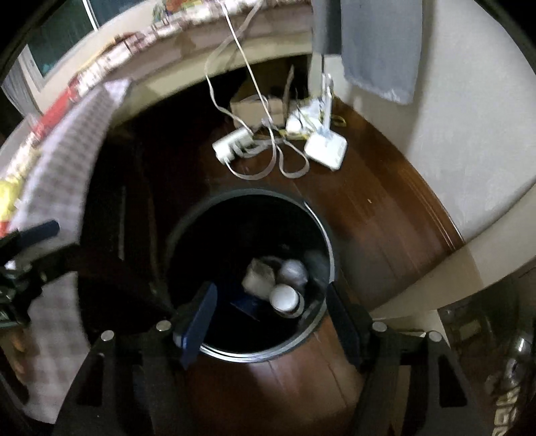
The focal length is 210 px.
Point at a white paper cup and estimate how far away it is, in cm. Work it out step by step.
Position in the image: (285, 297)
Endpoints: (278, 313), (295, 290)
Span in pixels = sqrt((295 - 278)^2 + (313 - 290)^2) = 29 px
Real span ≈ 5.4 cm
Depth = focal length * real span / span in pixels = 210 * 5.4 / 29 = 39.1 cm
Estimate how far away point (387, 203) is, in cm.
52.4
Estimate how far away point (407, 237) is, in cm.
47.5
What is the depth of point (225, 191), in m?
0.305
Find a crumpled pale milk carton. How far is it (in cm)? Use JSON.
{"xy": [260, 277], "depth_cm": 42.0}
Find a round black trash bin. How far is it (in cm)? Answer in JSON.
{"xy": [322, 241], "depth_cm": 26.3}
